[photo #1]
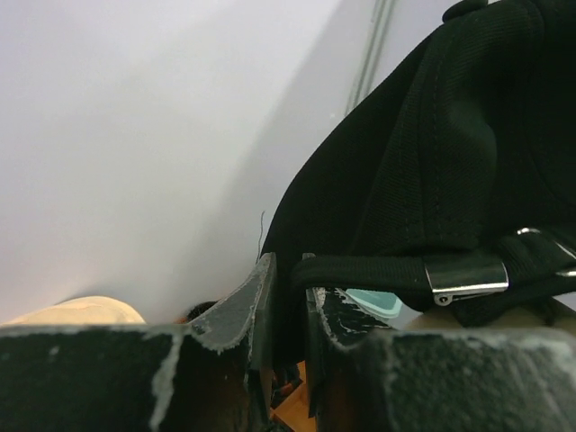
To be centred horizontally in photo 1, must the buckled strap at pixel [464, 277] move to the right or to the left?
left
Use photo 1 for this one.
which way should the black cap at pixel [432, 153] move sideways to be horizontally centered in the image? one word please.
left
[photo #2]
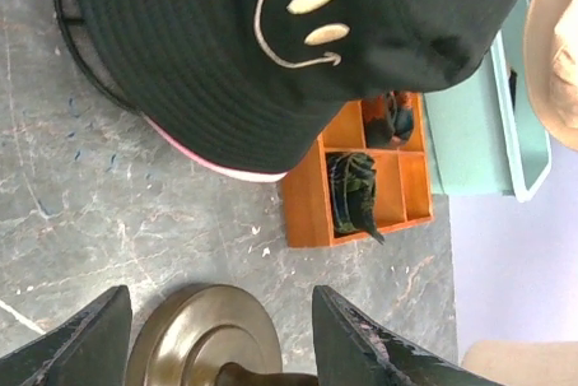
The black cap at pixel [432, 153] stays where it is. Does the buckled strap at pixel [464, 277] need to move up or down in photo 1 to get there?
up
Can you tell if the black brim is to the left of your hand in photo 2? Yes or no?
yes
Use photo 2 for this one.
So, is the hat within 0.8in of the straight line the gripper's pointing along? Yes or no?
yes
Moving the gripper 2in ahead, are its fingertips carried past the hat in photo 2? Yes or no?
no
